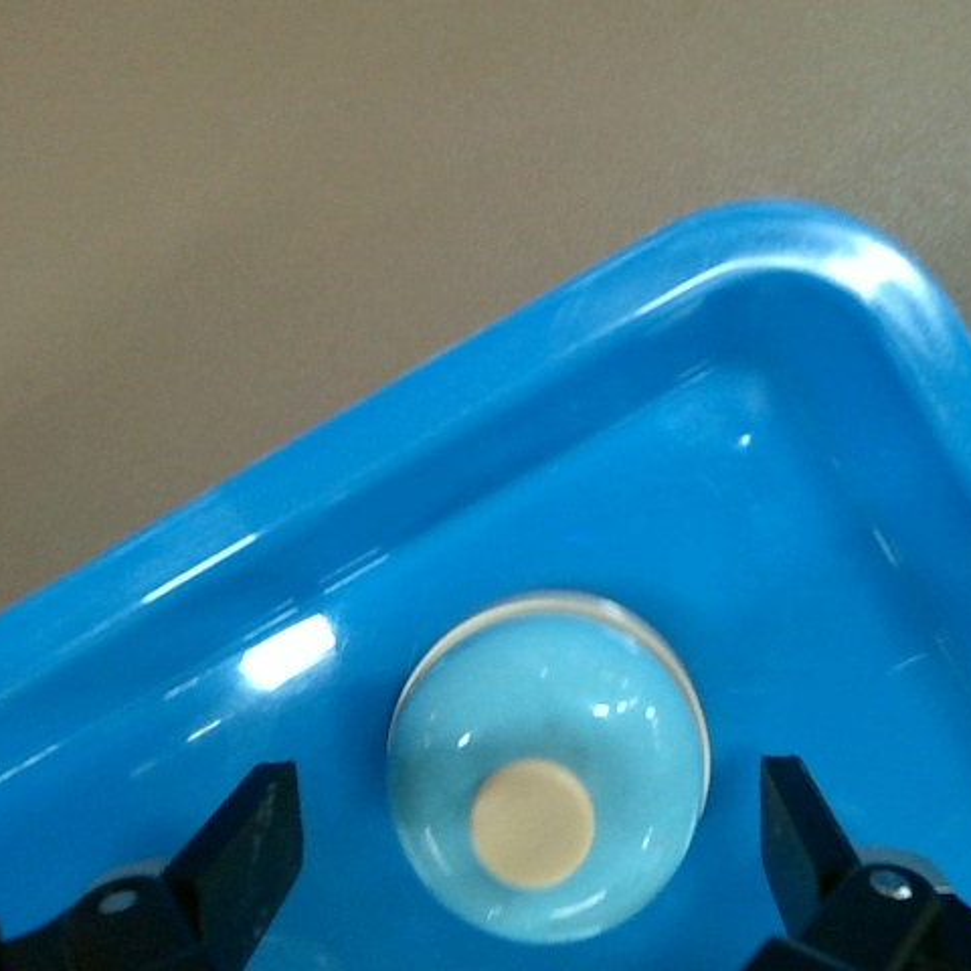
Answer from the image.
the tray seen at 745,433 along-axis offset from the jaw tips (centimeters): 0.9
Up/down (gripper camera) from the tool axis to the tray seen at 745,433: up
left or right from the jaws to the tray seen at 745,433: right
